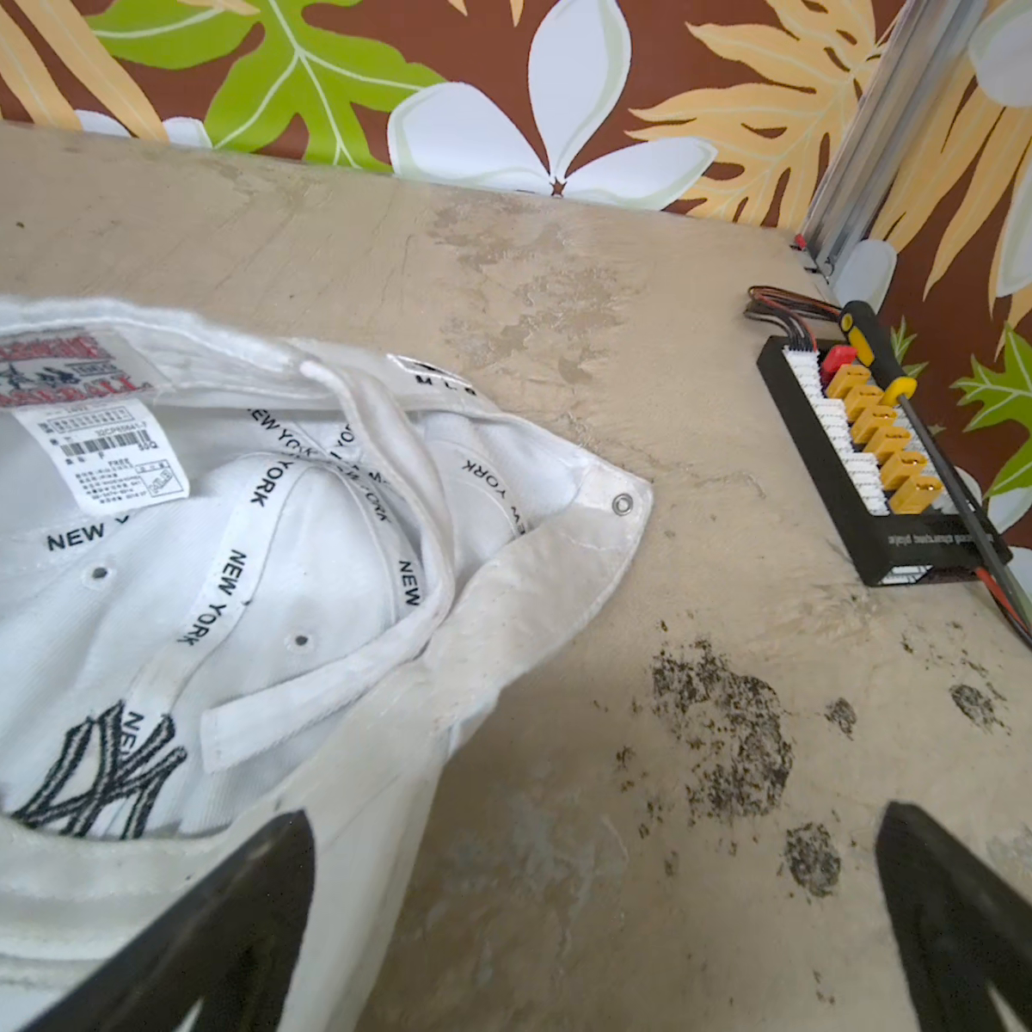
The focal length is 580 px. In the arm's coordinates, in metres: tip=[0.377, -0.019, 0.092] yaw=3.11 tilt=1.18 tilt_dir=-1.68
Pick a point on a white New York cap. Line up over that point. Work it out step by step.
White New York cap: pixel (84, 582)
Spot straight below the gripper: (536, 921)
Gap right in the image ≈ -0.139 m
Gap up in the image ≈ 0.070 m
Image right, in the arm's axes = (cos(yaw), sin(yaw)) = (cos(3.11), sin(3.11)) = (-1.000, 0.032)
Image up, in the arm's axes = (-sin(yaw), cos(yaw)) = (-0.032, -1.000)
Move = gap right * image right + gap up * image up = -0.139 * (-1.000, 0.032) + 0.070 * (-0.032, -1.000) = (0.137, -0.074) m
New position = tip + move = (0.377, -0.019) + (0.137, -0.074) = (0.514, -0.093) m
Distance to move = sqrt(0.137^2 + (-0.074)^2) = 0.156 m
Already lined up (within 0.02 m)? 0.156 >= 0.02, so no
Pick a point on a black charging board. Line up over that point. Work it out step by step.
Black charging board: pixel (881, 454)
Spot straight below the gripper: (536, 921)
Gap right in the image ≈ 0.149 m
Gap up in the image ≈ 0.176 m
Image right, in the arm's axes = (cos(yaw), sin(yaw)) = (cos(3.11), sin(3.11)) = (-1.000, 0.032)
Image up, in the arm's axes = (-sin(yaw), cos(yaw)) = (-0.032, -1.000)
Move = gap right * image right + gap up * image up = 0.149 * (-1.000, 0.032) + 0.176 * (-0.032, -1.000) = (-0.155, -0.171) m
New position = tip + move = (0.377, -0.019) + (-0.155, -0.171) = (0.222, -0.190) m
Distance to move = sqrt((-0.155)^2 + (-0.171)^2) = 0.231 m
Already lined up (within 0.02 m)? 0.231 >= 0.02, so no
